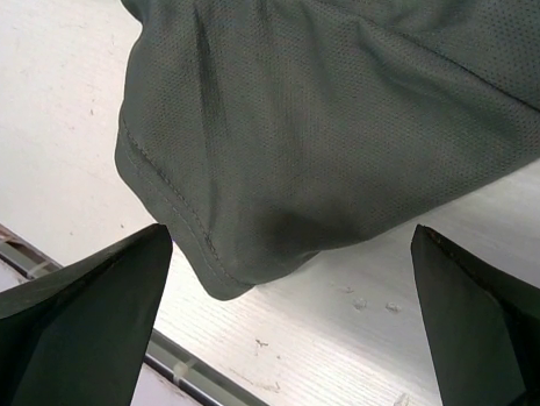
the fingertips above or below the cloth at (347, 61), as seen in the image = below
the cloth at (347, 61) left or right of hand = right
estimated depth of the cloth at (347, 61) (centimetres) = 16.3
